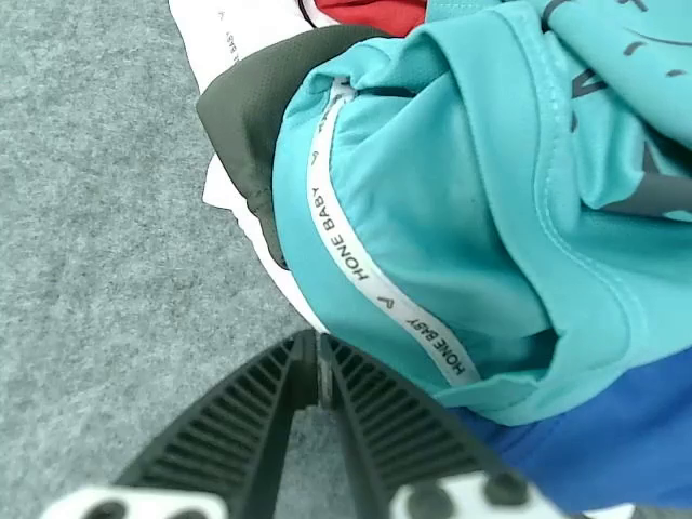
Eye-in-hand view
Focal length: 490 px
The surface at (359, 383) is how far from the camera? No need to be exact. Reply in plain English.
Along the camera's viewing axis, the surface at (359, 383) is 11 centimetres out.
How much distance separates the camera from the surface at (216, 61)? No need to be exact. Reply in plain English.
The depth of the surface at (216, 61) is 20 centimetres.
I want to know how far the surface at (201, 441) is from the camera. No need to be exact. Reply in plain English.
From where the picture was taken, the surface at (201, 441) is about 9 centimetres away.
How far away from the viewer does the surface at (50, 443) sit? No need to be exact. Reply in plain English.
The surface at (50, 443) is at a depth of 15 centimetres.
Along the viewing direction, how far away is the surface at (225, 483)? No need to be exact. Reply in plain English.
The surface at (225, 483) has a depth from the camera of 8 centimetres.
Estimate depth: the surface at (121, 181). No need to be exact. Reply in plain English.
From the look of it, the surface at (121, 181) is 18 centimetres from the camera.
